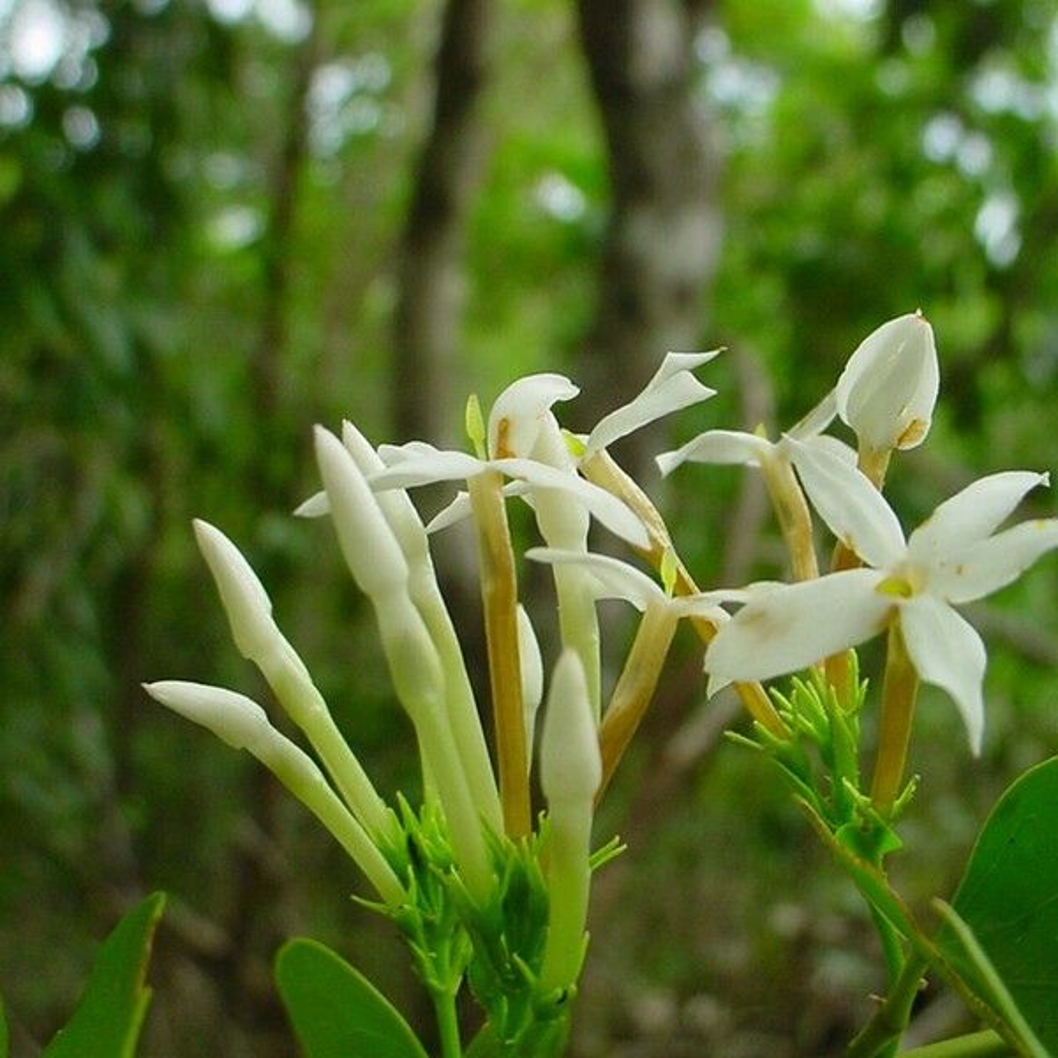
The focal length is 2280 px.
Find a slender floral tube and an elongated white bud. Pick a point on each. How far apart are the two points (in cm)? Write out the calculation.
Slender floral tube: pixel (438, 628), depth ≈ 15.6 cm
Elongated white bud: pixel (284, 767), depth ≈ 15.4 cm
Offset in the image plane ≈ 1.4 cm
Depth offset = 15.6 - 15.4 = 0.2 cm
Total distance = √(offset in the image plane² + depth offset²) = √(1.4² + 0.2²) = 1.4 cm
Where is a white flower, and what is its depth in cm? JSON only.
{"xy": [522, 471], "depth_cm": 14.4}
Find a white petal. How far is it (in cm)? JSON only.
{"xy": [799, 626], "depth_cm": 13.4}
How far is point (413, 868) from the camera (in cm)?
15.4
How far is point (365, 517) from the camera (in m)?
0.144
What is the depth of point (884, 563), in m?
0.142
